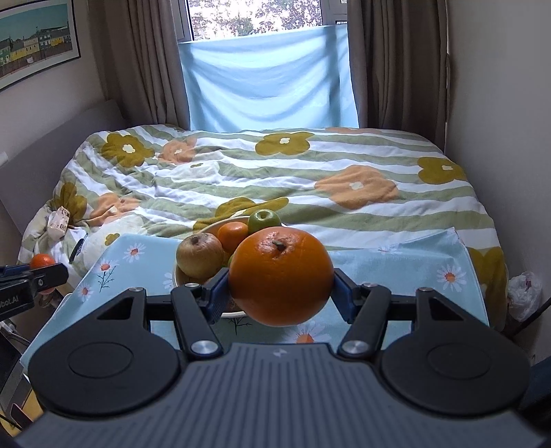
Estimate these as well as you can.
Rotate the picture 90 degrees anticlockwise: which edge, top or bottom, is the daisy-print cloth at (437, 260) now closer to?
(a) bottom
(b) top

(b) top

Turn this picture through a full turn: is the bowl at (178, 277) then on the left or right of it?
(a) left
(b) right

(a) left

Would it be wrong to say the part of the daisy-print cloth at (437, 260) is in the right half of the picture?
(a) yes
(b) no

(b) no

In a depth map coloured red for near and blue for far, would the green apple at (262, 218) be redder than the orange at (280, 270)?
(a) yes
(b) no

(b) no

